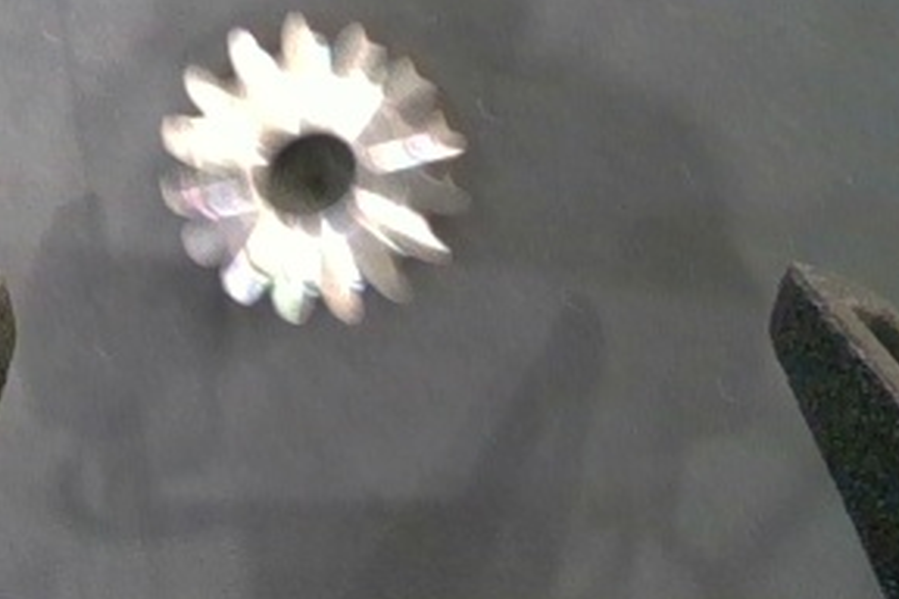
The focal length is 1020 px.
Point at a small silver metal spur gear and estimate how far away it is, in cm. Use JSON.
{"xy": [307, 191], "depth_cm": 15.0}
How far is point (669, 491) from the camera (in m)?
0.186
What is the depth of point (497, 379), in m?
0.180
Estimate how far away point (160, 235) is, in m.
0.174
